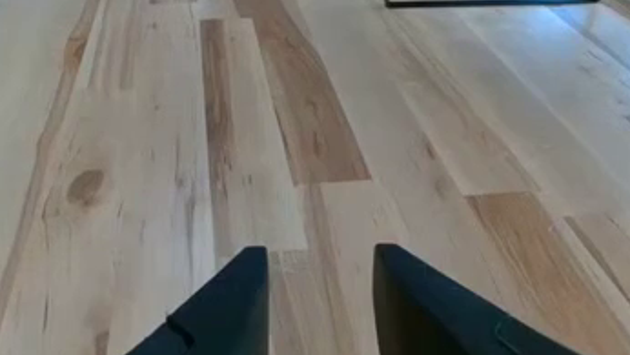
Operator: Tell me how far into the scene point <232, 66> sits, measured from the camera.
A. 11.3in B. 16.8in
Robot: B.
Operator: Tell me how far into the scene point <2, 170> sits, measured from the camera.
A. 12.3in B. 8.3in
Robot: A.
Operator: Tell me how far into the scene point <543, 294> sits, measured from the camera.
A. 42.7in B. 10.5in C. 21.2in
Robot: B.
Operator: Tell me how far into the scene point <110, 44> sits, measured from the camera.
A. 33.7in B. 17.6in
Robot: B.
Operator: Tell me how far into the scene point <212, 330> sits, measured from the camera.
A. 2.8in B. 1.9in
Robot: A.
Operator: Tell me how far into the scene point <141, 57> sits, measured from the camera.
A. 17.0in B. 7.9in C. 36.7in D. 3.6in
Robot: A.
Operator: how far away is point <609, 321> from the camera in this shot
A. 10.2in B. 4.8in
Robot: A.
